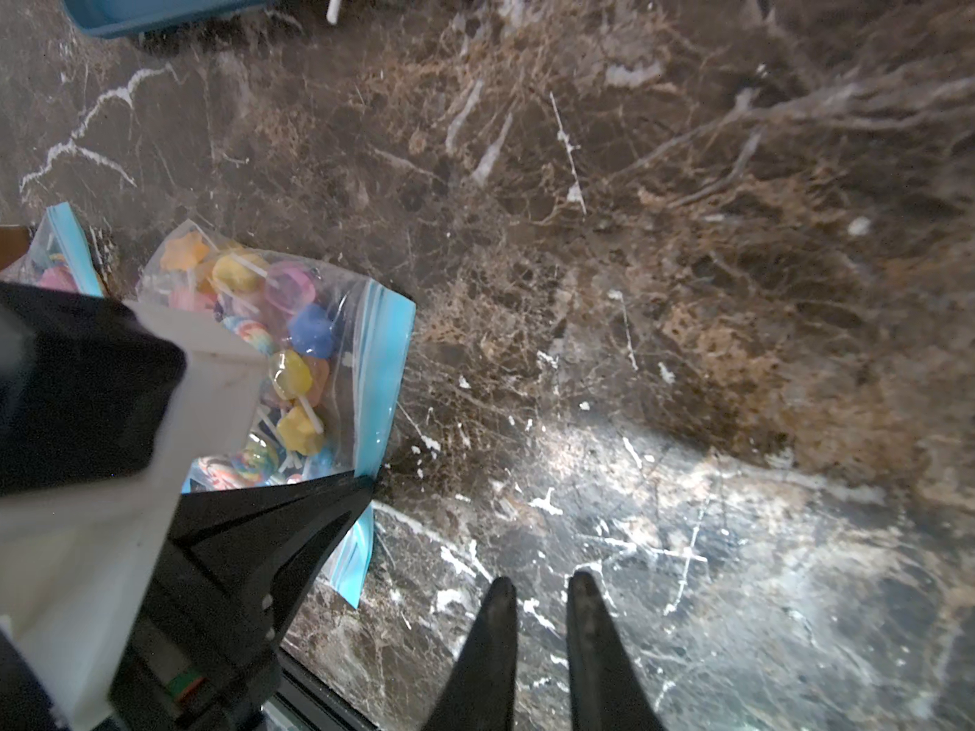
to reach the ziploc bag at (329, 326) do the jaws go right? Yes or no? No
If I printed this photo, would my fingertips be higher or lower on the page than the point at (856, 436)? In the photo, the fingertips appear lower than the point at (856, 436).
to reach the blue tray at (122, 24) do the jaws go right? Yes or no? No
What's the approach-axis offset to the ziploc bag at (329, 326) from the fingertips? That'd be 11.4 cm.
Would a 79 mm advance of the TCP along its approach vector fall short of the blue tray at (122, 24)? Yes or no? Yes
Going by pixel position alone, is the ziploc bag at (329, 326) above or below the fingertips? The ziploc bag at (329, 326) appears above the fingertips in the picture.
